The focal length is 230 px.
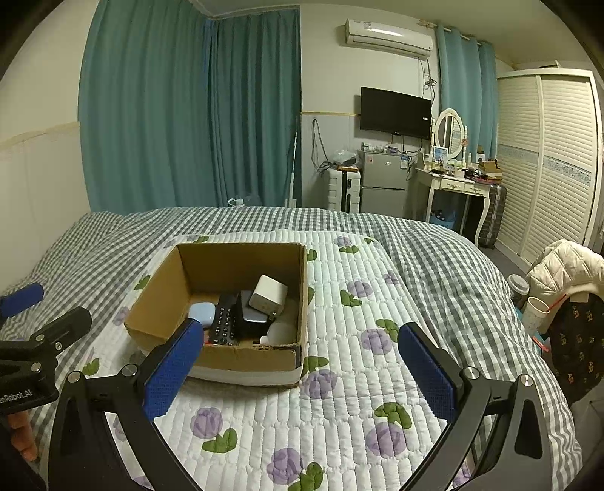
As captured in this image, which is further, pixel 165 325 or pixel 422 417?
pixel 165 325

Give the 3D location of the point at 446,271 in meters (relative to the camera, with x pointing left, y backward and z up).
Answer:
(-0.273, -0.380, -0.034)

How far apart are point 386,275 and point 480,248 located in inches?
90.04

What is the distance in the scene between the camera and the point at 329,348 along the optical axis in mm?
310

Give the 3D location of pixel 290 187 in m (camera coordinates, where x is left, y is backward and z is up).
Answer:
(0.113, -2.218, 0.644)

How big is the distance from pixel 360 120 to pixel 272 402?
2.277 metres

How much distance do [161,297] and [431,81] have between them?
2758 millimetres

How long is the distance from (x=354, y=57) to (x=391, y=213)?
63.45 inches

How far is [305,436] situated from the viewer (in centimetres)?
21.0

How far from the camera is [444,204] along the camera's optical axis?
6.757ft

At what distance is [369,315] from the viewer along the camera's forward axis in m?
0.348

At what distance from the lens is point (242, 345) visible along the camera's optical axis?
32.4 centimetres

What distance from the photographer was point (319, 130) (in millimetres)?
2018

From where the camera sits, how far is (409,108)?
5.772ft

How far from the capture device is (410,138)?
194.1cm

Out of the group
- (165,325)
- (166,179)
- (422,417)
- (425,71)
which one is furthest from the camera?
(425,71)

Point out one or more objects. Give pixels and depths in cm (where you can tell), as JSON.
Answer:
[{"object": "pale blue earbud case", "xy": [202, 312], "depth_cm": 35.0}, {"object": "dark box", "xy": [253, 317], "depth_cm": 32.2}, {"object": "quilted mat", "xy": [340, 416], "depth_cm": 22.5}, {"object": "chair", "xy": [566, 268]}, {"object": "open cardboard box", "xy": [159, 298], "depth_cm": 29.8}, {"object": "black remote", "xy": [225, 321], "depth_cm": 34.2}]

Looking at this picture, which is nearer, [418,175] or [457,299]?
[457,299]
